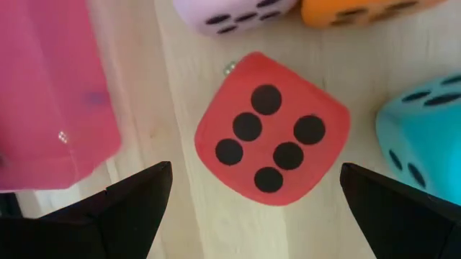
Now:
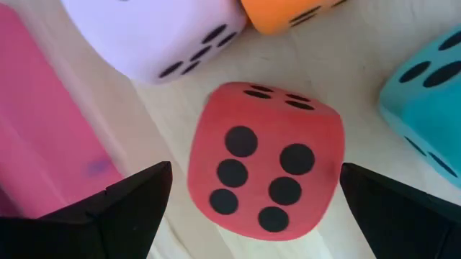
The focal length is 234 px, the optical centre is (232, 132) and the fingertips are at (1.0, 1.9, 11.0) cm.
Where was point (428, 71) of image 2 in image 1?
[429, 97]
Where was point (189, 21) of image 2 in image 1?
out of view
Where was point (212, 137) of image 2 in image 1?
[239, 89]
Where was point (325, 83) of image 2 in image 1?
[338, 86]
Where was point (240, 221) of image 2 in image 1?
[237, 175]
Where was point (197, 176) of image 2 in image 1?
[212, 122]
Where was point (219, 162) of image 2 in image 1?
[239, 113]
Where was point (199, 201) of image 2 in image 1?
[204, 145]
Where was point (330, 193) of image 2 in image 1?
[327, 169]
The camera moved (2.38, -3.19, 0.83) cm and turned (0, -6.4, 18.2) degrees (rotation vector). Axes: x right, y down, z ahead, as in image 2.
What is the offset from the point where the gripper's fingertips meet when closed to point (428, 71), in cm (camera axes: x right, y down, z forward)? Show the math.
Match in image 1: (429, 97)
Lens distortion: small
With the camera's turn undone = (429, 97) rotated by (0, 6.4, -18.2) degrees = (454, 23)
Shift in y = 23 − 71 = -48 px
Pixels from centre = 23 − 132 = -109 px
Depth = (focal length × move down − pixels from centre × move ahead) / shift = (234 × (-3.19) − (-109) × 0.83) / (-48) = (-746.46 − (-90.47)) / (-48) = -655.99 / (-48) = 13.7 cm
Right of the camera ≈ 11.7 cm
Down from the camera ≈ -3.6 cm
From the fingertips = (right, down, depth) − fingertips = (11.7, -3.6, 13.7) − (1.0, 1.9, 11.0) = (10.7, -5.5, 2.7) cm
Would closing now pinch that exact spot? no
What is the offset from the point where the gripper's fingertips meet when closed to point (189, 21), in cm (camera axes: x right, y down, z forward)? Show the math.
Match in image 1: out of view, so can't triangulate
Estimated depth ≈ 12.6 cm
Right of the camera = (x − centre x) × depth / focal length = (189 − 232) × 12.6 / 234 = -2.3 cm
Down from the camera = (y − centre y) × depth / focal length = (21 − 132) × 12.6 / 234 = -6.0 cm
From the fingertips = (right, down, depth) − fingertips = (-2.3, -6.0, 12.6) − (1.0, 1.9, 11.0) = (-3.3, -7.9, 1.6) cm
Would closing now pinch that exact spot? no
